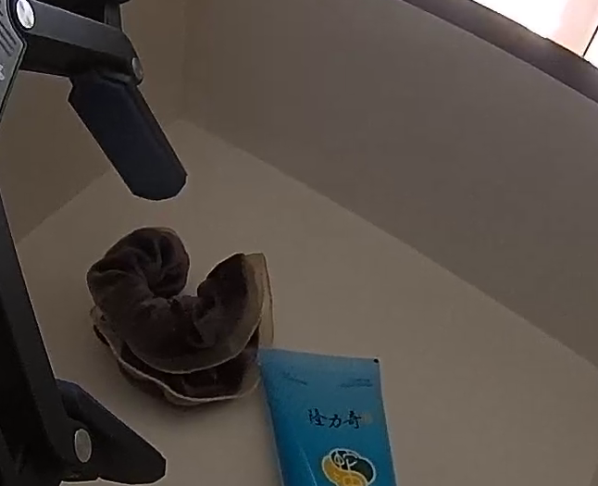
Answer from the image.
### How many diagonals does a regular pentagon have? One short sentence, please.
A regular pentagon has five diagonals.

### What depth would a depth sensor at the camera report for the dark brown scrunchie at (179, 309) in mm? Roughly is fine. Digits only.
219

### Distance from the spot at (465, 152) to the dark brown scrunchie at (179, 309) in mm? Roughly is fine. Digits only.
119

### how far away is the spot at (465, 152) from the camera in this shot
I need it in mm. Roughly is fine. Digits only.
253

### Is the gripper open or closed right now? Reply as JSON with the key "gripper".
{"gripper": "open"}

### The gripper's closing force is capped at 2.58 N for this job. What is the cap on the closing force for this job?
2.58 N

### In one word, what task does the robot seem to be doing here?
Picking

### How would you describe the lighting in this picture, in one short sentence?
The scene is dim and shadowy, with a bright patch in the top right corner.

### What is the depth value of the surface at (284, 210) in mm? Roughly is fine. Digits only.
299

